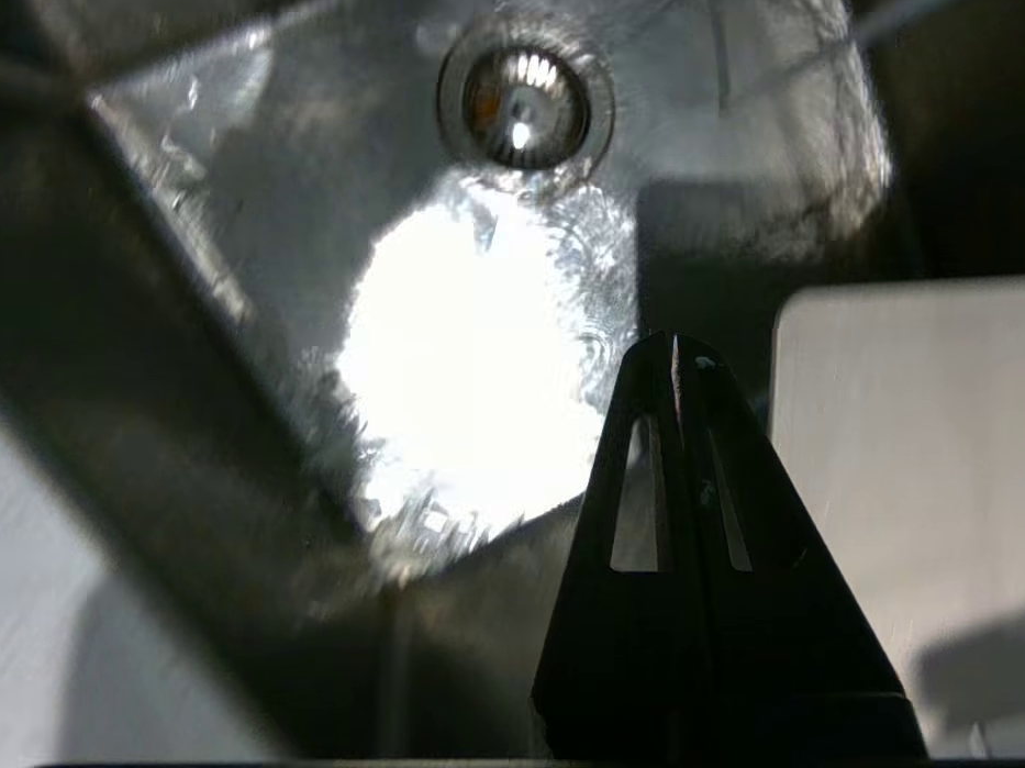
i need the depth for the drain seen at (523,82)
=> approx. 45.1 centimeters
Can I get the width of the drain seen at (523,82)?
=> approx. 11.0 centimeters
